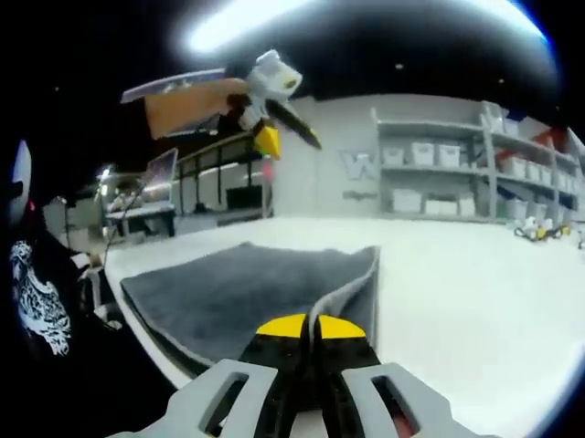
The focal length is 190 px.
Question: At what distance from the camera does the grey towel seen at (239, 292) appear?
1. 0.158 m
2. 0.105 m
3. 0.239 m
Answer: 3

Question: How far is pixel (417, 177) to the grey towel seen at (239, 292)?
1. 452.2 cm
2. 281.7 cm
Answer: 2

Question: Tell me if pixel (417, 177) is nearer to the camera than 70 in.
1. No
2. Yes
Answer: 1

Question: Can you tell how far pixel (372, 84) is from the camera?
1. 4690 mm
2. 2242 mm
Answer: 2

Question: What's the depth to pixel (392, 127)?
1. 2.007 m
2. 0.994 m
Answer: 1

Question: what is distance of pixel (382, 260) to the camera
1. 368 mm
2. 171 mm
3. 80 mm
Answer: 1

